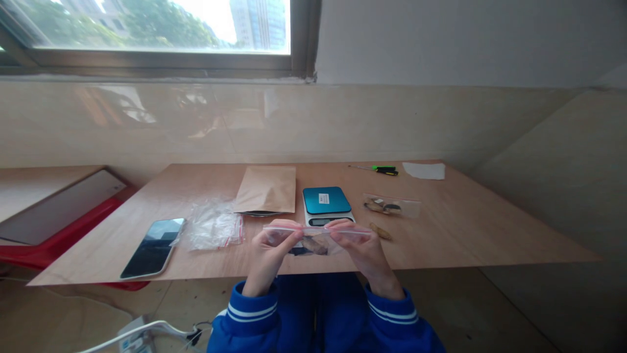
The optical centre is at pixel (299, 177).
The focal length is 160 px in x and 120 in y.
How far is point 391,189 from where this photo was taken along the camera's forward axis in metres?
0.562

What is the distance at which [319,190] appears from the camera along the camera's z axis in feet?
1.669

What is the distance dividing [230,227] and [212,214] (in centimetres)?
8.0

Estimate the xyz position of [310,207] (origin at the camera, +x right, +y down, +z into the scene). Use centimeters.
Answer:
(3.2, 11.3, 45.0)

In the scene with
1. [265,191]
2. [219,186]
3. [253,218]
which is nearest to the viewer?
[253,218]

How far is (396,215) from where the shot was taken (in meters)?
0.458

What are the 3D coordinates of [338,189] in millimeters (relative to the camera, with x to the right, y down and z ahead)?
(127, 52, 512)

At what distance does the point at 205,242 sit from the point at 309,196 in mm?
304

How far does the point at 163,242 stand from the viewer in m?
0.375

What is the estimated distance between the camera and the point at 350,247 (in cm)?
22.4

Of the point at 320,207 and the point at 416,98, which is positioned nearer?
the point at 320,207

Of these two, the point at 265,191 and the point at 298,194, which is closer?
the point at 265,191

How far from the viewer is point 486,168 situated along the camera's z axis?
73.0cm

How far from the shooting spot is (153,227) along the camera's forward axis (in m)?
0.405

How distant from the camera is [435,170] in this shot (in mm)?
646

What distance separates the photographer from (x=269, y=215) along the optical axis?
437 mm

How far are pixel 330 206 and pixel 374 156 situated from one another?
0.396 m

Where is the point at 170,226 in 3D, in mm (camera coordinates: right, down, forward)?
(-336, 170, 407)

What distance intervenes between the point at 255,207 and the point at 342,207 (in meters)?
0.244

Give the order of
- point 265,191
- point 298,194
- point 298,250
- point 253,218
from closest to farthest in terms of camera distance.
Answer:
point 298,250
point 253,218
point 265,191
point 298,194

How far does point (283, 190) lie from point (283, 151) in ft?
0.912

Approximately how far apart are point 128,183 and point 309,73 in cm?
93.5

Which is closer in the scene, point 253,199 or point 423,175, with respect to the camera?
point 253,199
